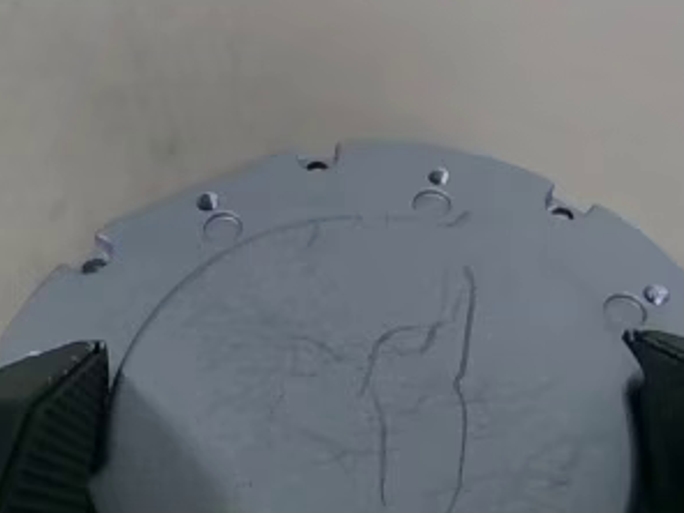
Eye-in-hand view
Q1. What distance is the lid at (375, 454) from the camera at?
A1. 93 millimeters

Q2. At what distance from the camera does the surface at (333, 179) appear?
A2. 116 millimeters

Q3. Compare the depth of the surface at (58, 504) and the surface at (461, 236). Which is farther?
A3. the surface at (461, 236)

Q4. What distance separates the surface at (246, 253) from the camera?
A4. 108 millimeters

